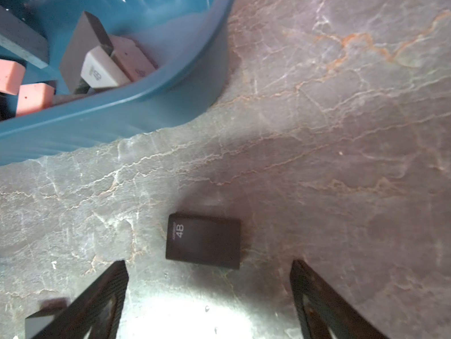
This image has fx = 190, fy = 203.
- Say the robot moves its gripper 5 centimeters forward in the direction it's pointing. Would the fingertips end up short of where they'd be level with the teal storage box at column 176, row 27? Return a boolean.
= True
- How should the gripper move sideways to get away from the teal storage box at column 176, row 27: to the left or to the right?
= right
